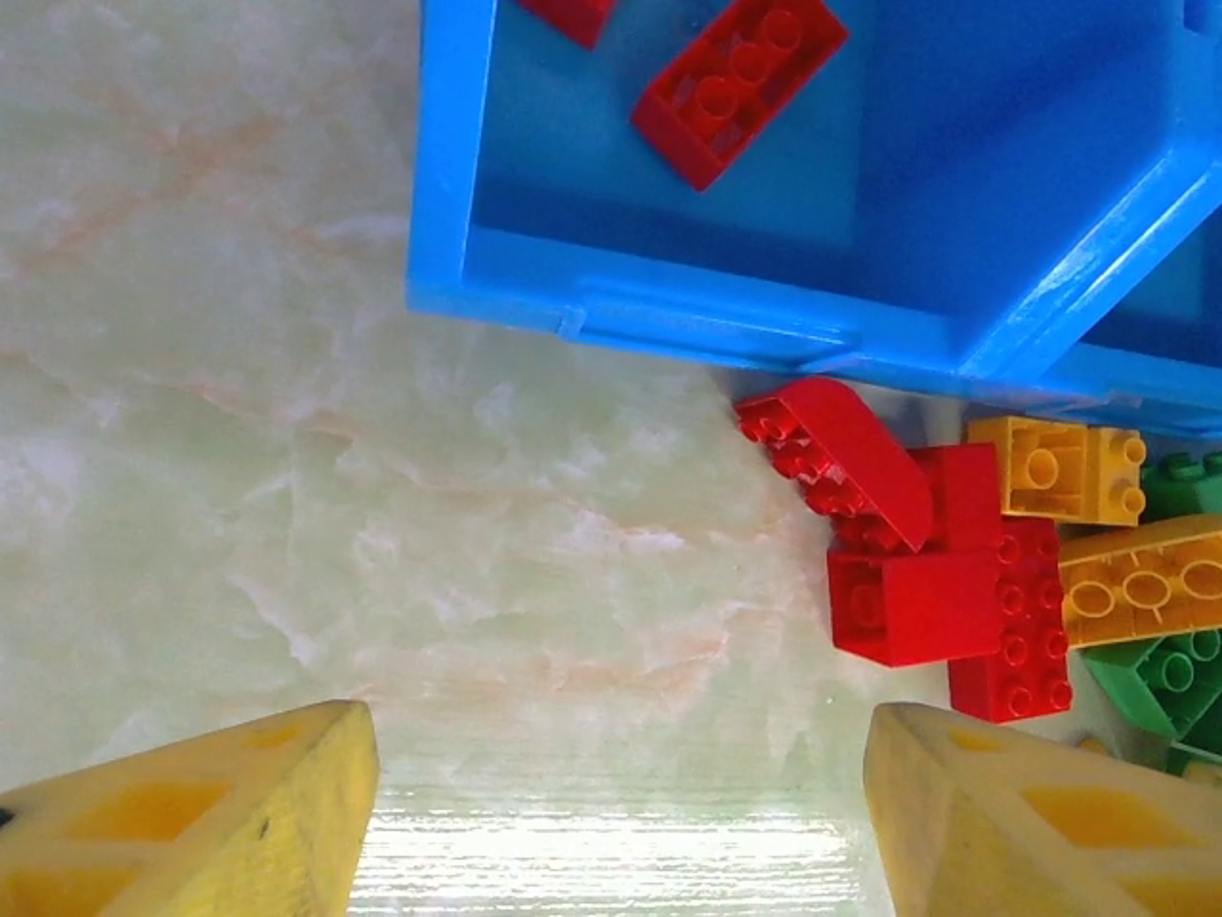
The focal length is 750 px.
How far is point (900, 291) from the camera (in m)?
0.230
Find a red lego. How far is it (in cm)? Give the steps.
Pixel: (711, 104)
Opposite edges: (697, 38), (778, 114)
Size in the image = sqrt((778 - 697)**2 + (114 - 38)**2) = 111 px
True size ~ 3.2 cm
Distance = focal length * true size / size in the image = 750 * 3.2 / 111 = 21.6 cm
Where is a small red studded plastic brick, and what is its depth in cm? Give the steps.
Pixel: (829, 444)
Opposite edges: (781, 392), (920, 547)
Size in the image = sqrt((920 - 781)**2 + (547 - 392)**2) = 208 px
True size ~ 6.2 cm
Distance = focal length * true size / size in the image = 750 * 6.2 / 208 = 22.4 cm
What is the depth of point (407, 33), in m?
0.221
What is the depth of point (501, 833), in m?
0.215
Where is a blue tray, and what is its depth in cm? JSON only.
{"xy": [978, 180], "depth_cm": 20.0}
